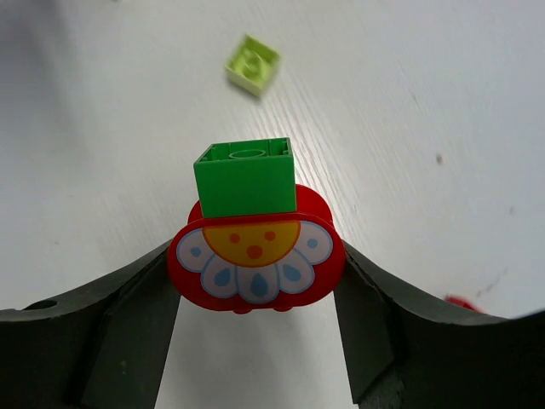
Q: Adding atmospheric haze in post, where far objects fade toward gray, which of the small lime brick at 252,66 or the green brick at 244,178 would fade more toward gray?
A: The small lime brick
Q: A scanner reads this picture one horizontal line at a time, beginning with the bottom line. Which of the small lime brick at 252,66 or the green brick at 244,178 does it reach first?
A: The green brick
